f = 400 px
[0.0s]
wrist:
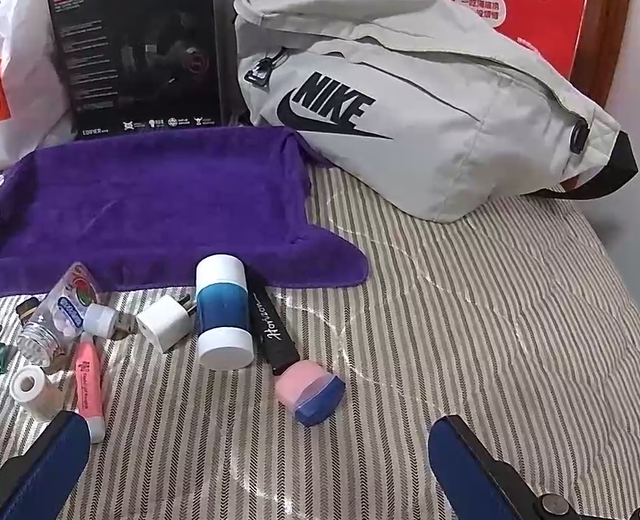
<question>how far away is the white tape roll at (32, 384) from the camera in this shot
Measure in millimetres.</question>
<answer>204</answer>
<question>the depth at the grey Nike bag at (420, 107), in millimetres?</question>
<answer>330</answer>
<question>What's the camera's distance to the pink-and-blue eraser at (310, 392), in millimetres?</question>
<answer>229</answer>
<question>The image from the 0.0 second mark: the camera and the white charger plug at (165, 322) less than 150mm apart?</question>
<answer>No</answer>
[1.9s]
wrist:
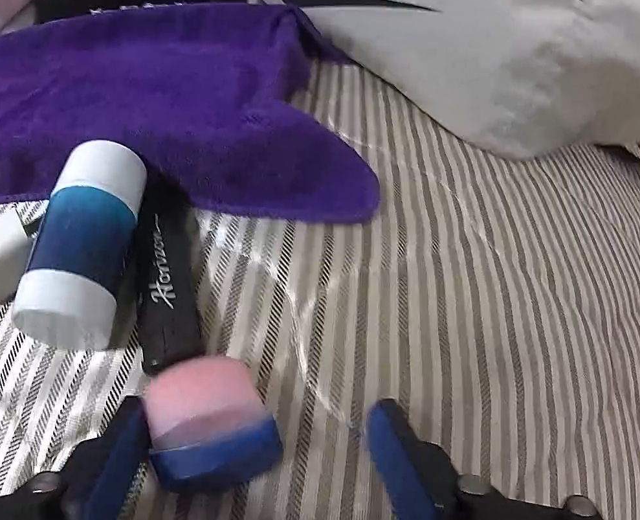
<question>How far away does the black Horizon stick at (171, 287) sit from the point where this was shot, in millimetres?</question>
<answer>129</answer>
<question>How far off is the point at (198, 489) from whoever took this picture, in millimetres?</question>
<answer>94</answer>
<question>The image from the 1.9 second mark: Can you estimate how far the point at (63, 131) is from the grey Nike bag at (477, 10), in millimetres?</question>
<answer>217</answer>
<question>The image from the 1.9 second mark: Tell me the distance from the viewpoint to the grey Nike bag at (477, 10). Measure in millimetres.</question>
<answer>176</answer>
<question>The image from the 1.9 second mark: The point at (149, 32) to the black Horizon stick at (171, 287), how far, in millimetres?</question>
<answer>265</answer>
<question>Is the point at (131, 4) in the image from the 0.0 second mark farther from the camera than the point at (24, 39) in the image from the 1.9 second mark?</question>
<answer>Yes</answer>
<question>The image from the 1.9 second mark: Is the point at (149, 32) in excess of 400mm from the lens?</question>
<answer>No</answer>
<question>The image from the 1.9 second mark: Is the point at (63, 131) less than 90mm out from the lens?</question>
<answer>No</answer>
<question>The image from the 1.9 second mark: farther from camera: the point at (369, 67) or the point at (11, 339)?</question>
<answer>point at (369, 67)</answer>
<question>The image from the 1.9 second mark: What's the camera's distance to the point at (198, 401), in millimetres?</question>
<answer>99</answer>
